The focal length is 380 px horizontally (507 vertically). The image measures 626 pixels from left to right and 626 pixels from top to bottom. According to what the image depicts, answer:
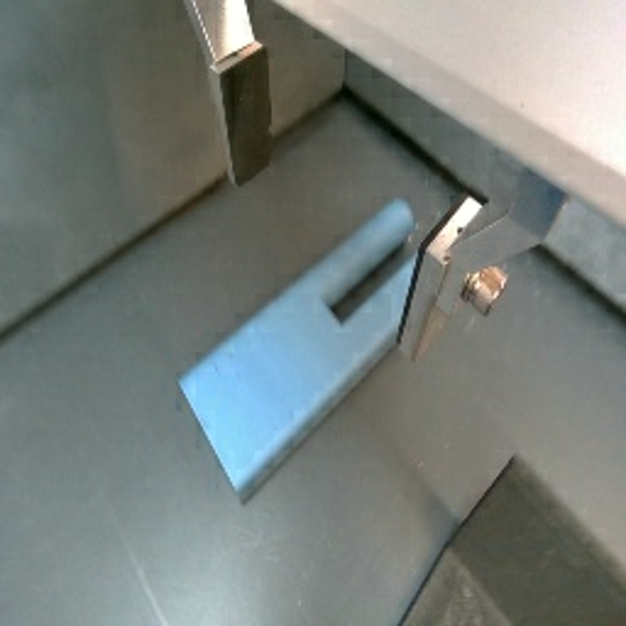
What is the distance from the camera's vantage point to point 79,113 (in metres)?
0.210

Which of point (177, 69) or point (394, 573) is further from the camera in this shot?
point (177, 69)

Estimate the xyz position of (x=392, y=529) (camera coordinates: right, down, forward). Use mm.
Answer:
(39, 73, 170)

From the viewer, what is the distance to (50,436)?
0.605 ft

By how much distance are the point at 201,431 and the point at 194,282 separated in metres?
0.070

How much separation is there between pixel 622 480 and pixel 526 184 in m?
0.162

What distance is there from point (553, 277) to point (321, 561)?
19.0 cm

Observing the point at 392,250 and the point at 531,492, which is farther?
the point at 392,250

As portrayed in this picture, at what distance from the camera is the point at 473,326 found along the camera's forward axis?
218 millimetres

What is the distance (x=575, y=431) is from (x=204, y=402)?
0.185 m

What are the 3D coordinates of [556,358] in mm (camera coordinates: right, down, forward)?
(139, 19, 210)

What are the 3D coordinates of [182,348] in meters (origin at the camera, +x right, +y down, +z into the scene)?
(-0.067, 0.014, 0.207)

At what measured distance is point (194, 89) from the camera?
0.240 metres

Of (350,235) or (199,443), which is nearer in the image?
(199,443)

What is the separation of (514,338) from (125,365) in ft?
0.704

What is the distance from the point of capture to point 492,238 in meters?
0.098

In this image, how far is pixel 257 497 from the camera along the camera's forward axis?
0.574 ft

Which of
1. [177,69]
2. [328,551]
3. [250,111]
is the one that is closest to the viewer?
[250,111]

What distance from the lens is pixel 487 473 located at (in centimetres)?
18.2

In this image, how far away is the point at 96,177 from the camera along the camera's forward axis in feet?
0.710

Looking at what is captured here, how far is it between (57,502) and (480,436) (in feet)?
0.662

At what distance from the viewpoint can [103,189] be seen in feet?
0.719

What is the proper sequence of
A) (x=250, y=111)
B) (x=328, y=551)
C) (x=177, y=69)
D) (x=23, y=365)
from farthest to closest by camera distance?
(x=177, y=69) → (x=23, y=365) → (x=328, y=551) → (x=250, y=111)
